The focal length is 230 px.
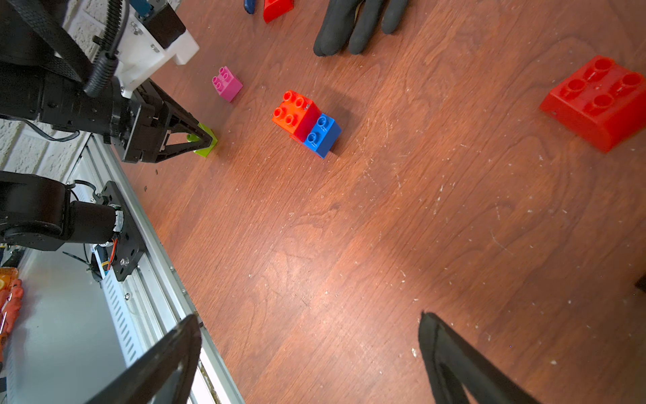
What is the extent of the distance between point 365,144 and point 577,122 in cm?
14.2

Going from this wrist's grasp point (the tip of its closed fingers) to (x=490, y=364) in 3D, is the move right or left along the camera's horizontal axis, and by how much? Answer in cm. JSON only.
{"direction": "right", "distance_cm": 5.5}

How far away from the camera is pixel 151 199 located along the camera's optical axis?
377 mm

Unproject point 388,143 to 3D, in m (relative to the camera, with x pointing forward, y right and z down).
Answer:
(0.212, 0.071, -0.048)

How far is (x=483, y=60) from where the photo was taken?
0.188 m

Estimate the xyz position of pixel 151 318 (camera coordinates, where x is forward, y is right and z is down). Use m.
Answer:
(0.317, -0.224, 0.157)

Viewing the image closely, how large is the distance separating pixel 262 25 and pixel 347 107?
0.205 meters

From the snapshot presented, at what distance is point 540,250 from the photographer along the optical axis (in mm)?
151

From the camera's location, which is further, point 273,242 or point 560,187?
point 273,242

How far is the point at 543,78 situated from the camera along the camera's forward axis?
0.168 meters

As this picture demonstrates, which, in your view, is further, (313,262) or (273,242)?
(273,242)

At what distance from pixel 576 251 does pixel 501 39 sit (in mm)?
158

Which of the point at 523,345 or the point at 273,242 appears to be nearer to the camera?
the point at 523,345

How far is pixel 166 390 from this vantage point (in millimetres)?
77

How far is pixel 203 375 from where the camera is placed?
26.2 cm

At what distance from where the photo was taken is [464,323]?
163 mm

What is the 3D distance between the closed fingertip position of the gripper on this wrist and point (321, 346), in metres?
0.136

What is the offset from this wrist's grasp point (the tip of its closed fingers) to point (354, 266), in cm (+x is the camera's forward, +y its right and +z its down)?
(11.1, 3.9, 0.7)

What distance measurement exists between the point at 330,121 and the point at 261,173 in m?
0.114

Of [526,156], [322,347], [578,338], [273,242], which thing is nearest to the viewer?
[578,338]

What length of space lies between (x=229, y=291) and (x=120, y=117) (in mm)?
210

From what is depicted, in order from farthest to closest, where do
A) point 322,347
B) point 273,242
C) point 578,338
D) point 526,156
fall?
point 273,242
point 322,347
point 526,156
point 578,338

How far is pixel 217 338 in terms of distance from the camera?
26.3 centimetres

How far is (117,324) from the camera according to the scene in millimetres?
347

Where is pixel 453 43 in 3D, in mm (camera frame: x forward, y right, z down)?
(201, 126, -129)

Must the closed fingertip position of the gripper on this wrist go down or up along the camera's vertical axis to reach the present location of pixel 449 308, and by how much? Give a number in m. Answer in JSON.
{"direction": "down", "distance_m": 0.026}

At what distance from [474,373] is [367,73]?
0.237 meters
